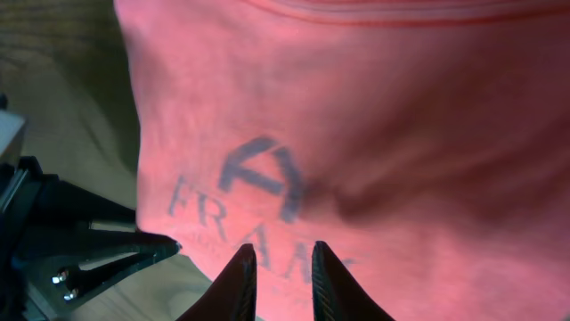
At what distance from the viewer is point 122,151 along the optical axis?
0.248 metres

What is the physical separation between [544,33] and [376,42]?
5.8 centimetres

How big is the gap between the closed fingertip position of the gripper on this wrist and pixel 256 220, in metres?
0.090

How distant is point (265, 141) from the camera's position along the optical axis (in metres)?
0.169

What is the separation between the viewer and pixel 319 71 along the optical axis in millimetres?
145

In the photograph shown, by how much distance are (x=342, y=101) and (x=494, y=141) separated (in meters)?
0.065

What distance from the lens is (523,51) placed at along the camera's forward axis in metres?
0.104

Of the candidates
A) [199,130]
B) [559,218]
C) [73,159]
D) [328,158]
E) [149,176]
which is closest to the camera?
[559,218]

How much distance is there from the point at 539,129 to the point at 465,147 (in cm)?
2.4

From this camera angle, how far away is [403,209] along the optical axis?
0.137m

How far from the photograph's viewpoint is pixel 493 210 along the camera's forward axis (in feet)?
0.389

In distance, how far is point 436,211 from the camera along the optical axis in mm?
130

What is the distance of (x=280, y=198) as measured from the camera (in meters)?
0.172

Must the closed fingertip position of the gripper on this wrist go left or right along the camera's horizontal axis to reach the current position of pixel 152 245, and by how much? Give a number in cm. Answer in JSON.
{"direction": "left", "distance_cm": 7.7}

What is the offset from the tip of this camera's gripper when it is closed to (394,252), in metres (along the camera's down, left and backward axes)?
(0.011, -0.056, -0.048)

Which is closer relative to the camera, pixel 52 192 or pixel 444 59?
pixel 444 59

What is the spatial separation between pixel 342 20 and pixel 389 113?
0.049m

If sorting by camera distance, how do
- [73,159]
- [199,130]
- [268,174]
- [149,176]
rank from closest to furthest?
[268,174] < [199,130] < [149,176] < [73,159]

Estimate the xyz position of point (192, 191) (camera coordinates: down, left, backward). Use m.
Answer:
(0.023, 0.064, -0.205)

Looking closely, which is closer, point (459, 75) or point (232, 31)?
point (459, 75)

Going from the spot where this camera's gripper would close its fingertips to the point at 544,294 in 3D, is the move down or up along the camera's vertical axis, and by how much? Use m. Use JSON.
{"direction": "down", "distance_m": 0.019}

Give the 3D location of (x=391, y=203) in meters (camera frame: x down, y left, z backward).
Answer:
(0.021, -0.053, -0.139)

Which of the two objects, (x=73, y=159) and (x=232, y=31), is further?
(x=73, y=159)

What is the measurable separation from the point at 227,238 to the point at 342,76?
12.9 cm

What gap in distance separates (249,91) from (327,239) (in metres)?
0.095

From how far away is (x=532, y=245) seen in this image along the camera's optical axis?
0.375 ft

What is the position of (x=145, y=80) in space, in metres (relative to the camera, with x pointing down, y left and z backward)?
(-0.058, 0.101, -0.211)
